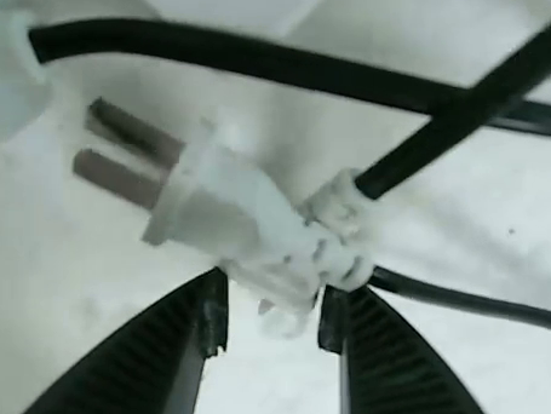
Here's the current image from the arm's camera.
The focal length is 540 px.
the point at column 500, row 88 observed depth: 79 millimeters
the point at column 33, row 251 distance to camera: 134 millimeters
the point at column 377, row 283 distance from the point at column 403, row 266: 9 millimeters
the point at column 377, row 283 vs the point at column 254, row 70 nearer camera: the point at column 254, row 70
